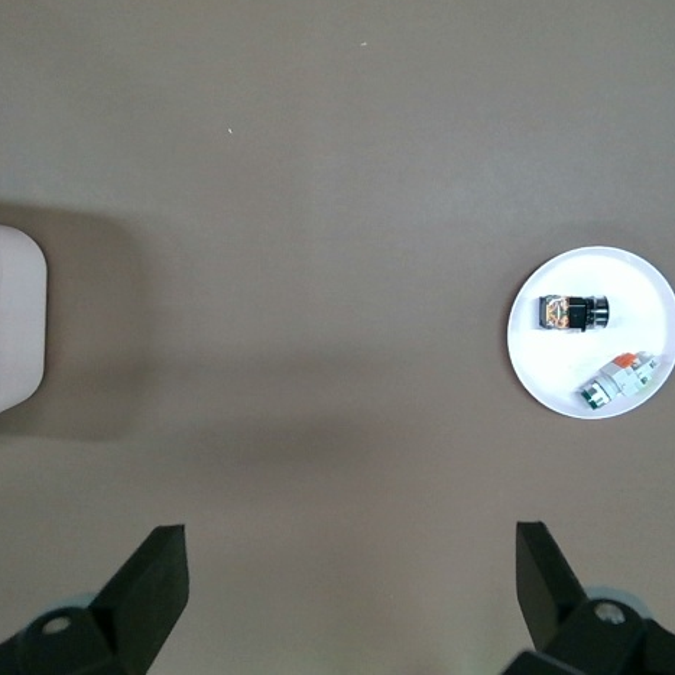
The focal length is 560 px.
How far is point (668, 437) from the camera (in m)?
0.620
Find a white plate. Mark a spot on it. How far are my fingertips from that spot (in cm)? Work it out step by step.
Where the fingertips would meet: pixel (350, 533), depth ≈ 16.4 cm
White plate: pixel (552, 360), depth ≈ 60.9 cm
Forward = object depth − fingertip depth = 60.9 − 16.4 = 44.5 cm
Right of the fingertips ≈ 19.1 cm
Down from the fingertips ≈ -2.7 cm
Total distance = √(forward² + right² + down²) = √(44.5² + 19.1² + (-2.7)²) = 48.5 cm
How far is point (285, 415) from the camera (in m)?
0.629
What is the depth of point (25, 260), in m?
0.565
